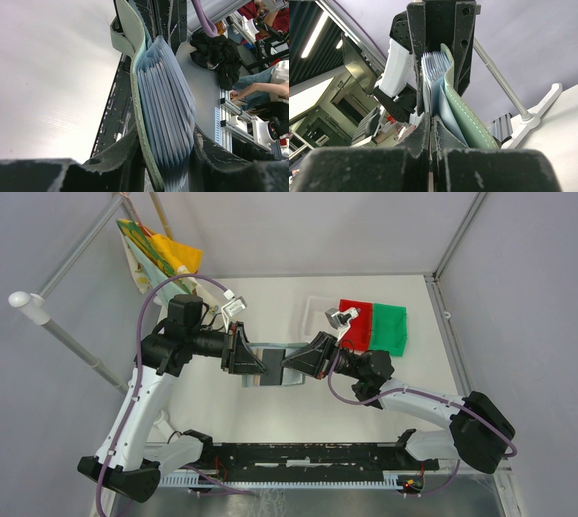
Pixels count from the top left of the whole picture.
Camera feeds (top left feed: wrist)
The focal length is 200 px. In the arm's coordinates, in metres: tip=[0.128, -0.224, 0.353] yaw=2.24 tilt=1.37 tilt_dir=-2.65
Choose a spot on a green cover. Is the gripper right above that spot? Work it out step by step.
Green cover: pixel (134, 78)
Spot straight below the gripper: (55, 160)
Offset right in the picture ≈ -0.048 m, ignoring height (the point only appears right of the landing spot because of the viewpoint)
Offset up in the picture ≈ 0.007 m
Picture right, in the arm's axes = (cos(yaw), sin(yaw)) = (cos(2.24), sin(2.24)) = (-0.620, 0.784)
Picture up, in the arm's axes = (-sin(yaw), cos(yaw)) = (-0.784, -0.620)
Move = offset right × picture right + offset up × picture up = -0.048 × (-0.620, 0.784) + 0.007 × (-0.784, -0.620) = (0.024, -0.042) m
New position = tip + move = (0.128, -0.224) + (0.024, -0.042) = (0.152, -0.266) m
Distance to move = √(0.024² + (-0.042)²) = 0.048 m
Lined up (within 0.02 m)? 0.048 ≥ 0.02, so no
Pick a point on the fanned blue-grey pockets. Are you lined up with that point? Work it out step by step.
Fanned blue-grey pockets: pixel (166, 105)
Spot straight below the gripper: (55, 160)
Offset right in the picture ≈ -0.036 m, ignoring height (the point only appears right of the landing spot because of the viewpoint)
Offset up in the picture ≈ -0.008 m, ignoring height (the point only appears above the landing spot because of the viewpoint)
Picture right, in the arm's axes = (cos(yaw), sin(yaw)) = (cos(2.24), sin(2.24)) = (-0.620, 0.784)
Picture up, in the arm's axes = (-sin(yaw), cos(yaw)) = (-0.784, -0.620)
Move = offset right × picture right + offset up × picture up = -0.036 × (-0.620, 0.784) + (-0.008) × (-0.784, -0.620) = (0.029, -0.023) m
New position = tip + move = (0.128, -0.224) + (0.029, -0.023) = (0.157, -0.247) m
Distance to move = √(0.029² + (-0.023)²) = 0.037 m
Lined up (within 0.02 m)? 0.037 ≥ 0.02, so no
